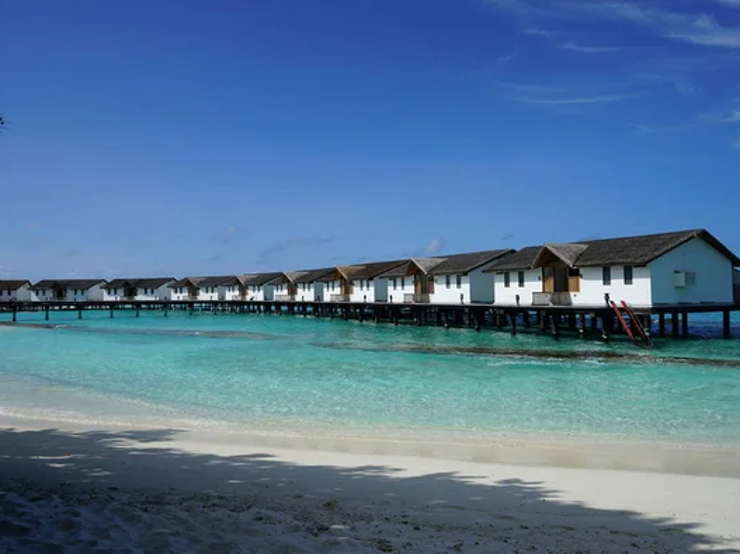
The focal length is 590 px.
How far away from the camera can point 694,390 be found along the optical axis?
16716mm

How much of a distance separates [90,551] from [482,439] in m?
8.13

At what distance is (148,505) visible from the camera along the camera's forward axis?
600cm

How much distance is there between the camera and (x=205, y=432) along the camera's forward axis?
11907 millimetres

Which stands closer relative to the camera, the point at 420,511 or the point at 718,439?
the point at 420,511

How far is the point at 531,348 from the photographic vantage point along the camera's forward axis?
27.9 m

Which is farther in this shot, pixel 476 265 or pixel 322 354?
pixel 476 265

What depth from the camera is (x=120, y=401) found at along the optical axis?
16.0 m

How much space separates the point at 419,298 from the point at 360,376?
2677 centimetres

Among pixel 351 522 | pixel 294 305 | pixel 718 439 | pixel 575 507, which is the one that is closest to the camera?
pixel 351 522

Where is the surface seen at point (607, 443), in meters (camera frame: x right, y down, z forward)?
(4.36, 3.07, 10.97)

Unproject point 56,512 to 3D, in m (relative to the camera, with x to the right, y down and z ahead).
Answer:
(-2.87, 2.16, 5.38)

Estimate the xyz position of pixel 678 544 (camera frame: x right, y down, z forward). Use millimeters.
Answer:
(2874, 2497, 5575)

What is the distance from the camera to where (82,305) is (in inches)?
2774

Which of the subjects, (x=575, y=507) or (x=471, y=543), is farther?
(x=575, y=507)

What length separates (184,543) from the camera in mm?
4719

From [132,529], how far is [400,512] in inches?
109

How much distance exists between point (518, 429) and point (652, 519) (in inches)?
229

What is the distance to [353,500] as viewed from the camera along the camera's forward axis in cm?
697

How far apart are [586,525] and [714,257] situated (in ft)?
95.6

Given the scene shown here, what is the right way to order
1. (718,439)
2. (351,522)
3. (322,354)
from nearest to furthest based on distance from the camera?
(351,522) < (718,439) < (322,354)

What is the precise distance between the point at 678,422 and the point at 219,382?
13308mm

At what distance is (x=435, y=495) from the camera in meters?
7.35
